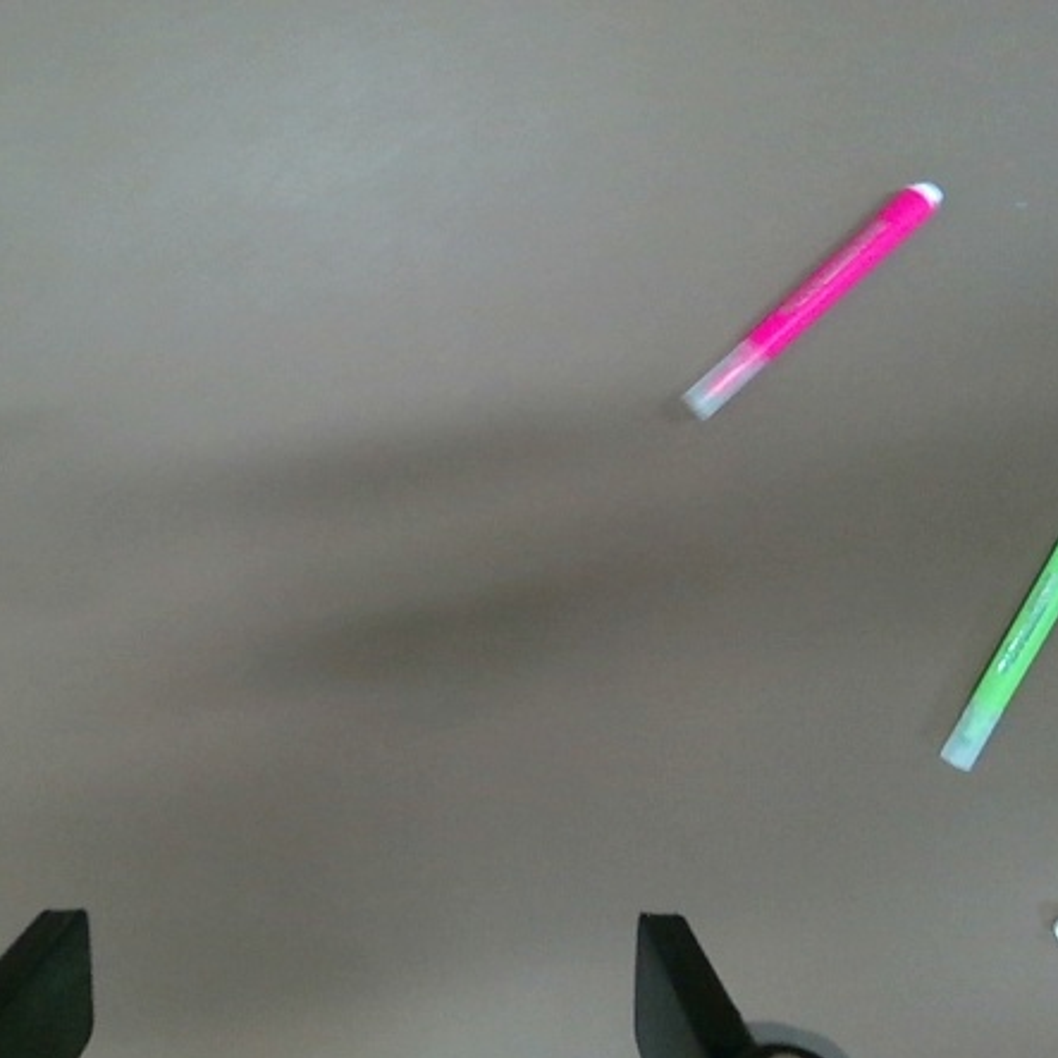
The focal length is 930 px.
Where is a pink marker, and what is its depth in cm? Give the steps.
Pixel: (920, 201)
Edges: (693, 411), (935, 185)
Size in pixels = √((935 - 693)² + (411 - 185)²) = 331 px
Physical size ≈ 13.7 cm
Depth = focal length × physical size / size in pixels = 930 × 13.7 / 331 = 38.5 cm
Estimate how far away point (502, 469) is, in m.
0.420
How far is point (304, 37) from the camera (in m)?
0.363
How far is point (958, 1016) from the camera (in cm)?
53.2
